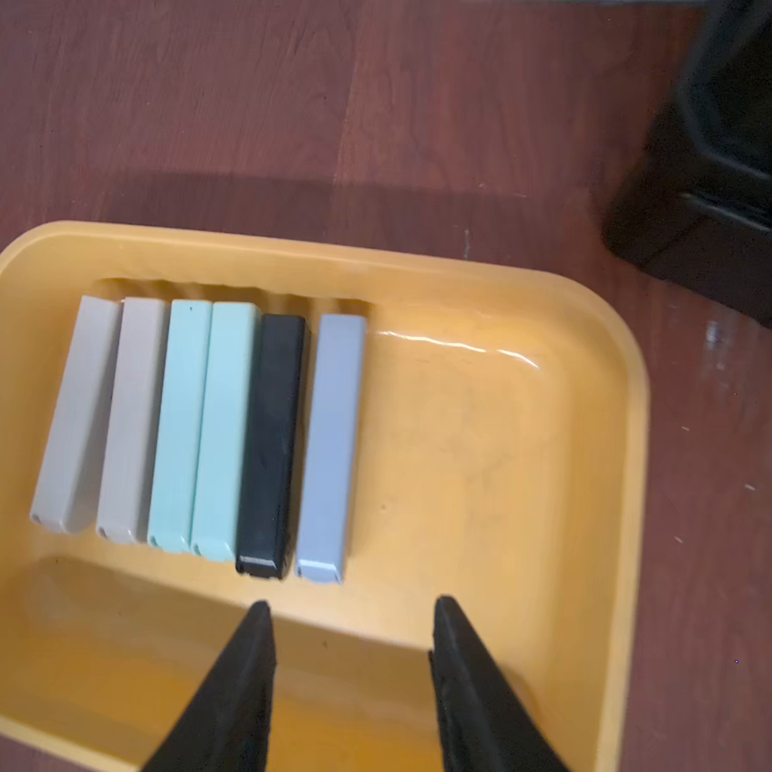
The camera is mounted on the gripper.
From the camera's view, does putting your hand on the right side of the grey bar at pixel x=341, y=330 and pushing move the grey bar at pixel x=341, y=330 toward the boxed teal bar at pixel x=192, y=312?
Yes.
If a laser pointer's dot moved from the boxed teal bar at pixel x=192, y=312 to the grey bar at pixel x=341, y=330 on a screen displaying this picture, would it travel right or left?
Right.
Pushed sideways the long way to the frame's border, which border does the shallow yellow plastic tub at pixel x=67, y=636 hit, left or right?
Right.
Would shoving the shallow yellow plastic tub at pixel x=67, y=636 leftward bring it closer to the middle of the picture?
No.
